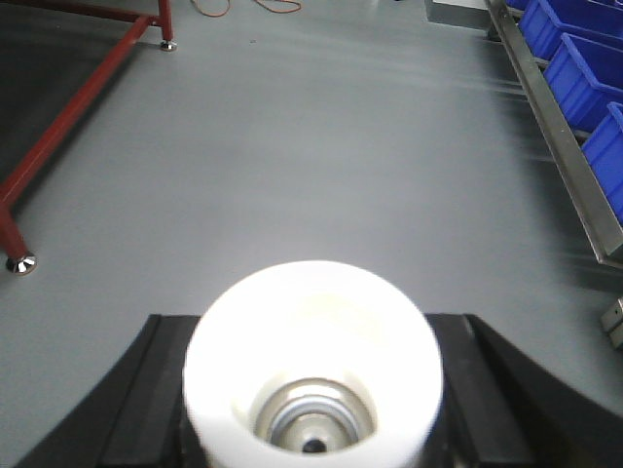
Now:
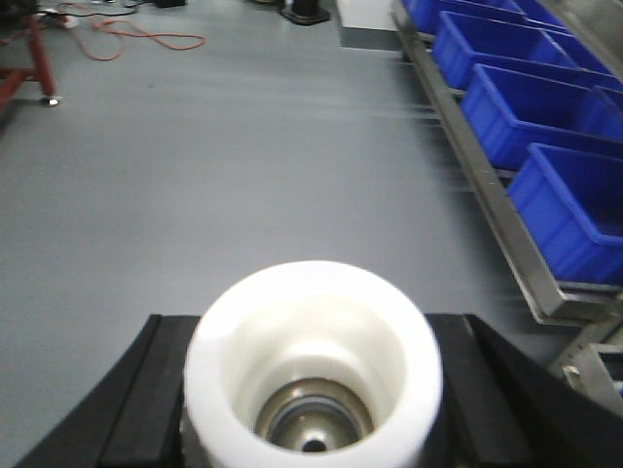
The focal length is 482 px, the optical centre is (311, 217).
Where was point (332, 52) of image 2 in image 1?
[418, 25]
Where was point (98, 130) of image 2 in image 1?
[207, 74]
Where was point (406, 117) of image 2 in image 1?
[488, 89]
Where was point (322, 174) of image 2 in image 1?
[402, 129]
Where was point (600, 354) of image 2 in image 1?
out of view
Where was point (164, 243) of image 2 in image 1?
[259, 170]
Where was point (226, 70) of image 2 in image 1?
[319, 33]
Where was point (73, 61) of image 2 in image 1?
[187, 16]
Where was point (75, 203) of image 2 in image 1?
[188, 130]
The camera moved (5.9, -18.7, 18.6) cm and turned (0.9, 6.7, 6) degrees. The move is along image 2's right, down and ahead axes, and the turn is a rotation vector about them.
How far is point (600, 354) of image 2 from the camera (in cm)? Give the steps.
Same point in image 1: out of view, so can't triangulate
Depth: about 107.5 cm
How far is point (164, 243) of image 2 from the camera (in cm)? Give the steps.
Same point in image 1: (259, 170)
Lens distortion: small
Without the rotation = (259, 170) rotated by (-0.9, -6.7, -6) degrees = (197, 186)
Shift in y = 186 - 243 = -57 px
Pixels from centre = 186 - 217 = -31 px
Depth = (focal length * move down - pixels from centre * move ahead) / shift = (482 * (-18.7) - (-31) * 18.6) / (-57) = (-9013.4 - (-576.6)) / (-57) = -8436.8 / (-57) = 148.0 cm
